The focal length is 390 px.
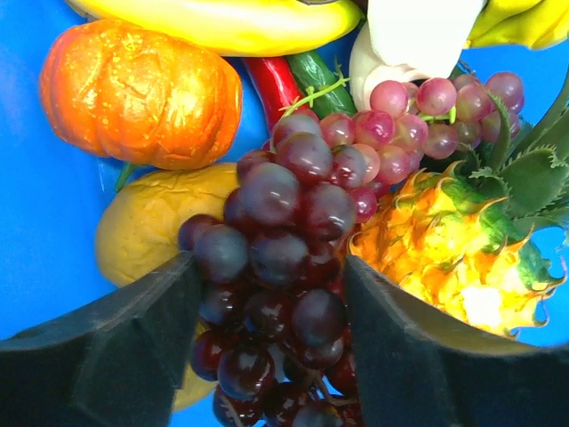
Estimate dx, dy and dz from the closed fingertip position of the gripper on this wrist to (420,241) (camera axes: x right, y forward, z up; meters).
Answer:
(0.065, 0.021, 0.006)

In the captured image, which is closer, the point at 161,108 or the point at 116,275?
the point at 161,108

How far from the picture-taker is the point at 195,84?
14.3cm

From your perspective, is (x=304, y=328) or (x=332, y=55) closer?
(x=304, y=328)

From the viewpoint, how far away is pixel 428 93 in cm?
18.3

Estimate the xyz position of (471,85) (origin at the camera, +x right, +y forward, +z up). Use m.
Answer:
(0.093, 0.191, 0.063)

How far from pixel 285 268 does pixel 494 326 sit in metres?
0.109

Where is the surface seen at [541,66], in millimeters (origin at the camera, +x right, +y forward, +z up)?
(147, 219, 84)

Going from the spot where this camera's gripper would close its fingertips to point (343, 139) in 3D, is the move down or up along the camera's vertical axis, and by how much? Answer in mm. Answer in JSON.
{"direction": "up", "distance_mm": 51}

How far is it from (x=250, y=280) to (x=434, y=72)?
0.140 metres

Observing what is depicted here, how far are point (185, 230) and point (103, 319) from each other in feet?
0.247

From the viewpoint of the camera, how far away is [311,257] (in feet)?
0.426

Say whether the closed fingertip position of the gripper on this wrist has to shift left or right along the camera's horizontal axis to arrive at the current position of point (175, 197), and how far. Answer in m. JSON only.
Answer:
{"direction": "left", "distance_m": 0.042}

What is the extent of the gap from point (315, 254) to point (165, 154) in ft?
0.227

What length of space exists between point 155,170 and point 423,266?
130mm

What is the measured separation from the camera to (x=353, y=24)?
7.25 inches

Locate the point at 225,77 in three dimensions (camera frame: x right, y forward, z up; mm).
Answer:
(-24, 156, 55)

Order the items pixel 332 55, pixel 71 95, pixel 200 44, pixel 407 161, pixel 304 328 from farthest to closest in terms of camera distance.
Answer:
1. pixel 332 55
2. pixel 407 161
3. pixel 200 44
4. pixel 71 95
5. pixel 304 328

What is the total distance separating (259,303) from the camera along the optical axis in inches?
5.03

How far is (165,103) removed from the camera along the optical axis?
13.9 cm

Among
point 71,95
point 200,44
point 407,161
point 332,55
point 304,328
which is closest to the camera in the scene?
point 304,328

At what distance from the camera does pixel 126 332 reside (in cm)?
7.6

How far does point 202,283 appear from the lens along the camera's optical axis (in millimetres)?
107

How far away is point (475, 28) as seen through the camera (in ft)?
0.687

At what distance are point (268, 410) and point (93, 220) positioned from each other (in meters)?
0.122

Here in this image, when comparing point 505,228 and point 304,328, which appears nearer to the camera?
point 304,328

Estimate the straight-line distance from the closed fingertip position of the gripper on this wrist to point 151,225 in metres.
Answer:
0.055
